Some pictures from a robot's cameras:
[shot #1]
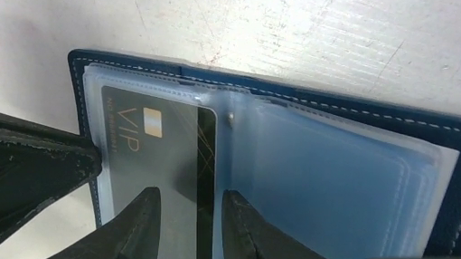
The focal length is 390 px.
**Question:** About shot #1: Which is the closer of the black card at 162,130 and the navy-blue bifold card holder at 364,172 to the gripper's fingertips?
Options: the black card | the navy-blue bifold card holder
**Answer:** the black card

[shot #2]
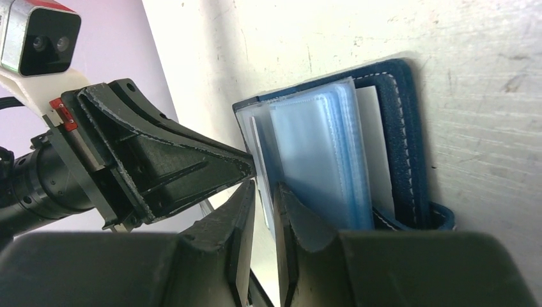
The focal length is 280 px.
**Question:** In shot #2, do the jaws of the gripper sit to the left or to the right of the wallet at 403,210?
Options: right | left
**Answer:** left

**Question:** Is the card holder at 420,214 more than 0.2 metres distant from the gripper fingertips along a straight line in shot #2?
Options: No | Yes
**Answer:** No

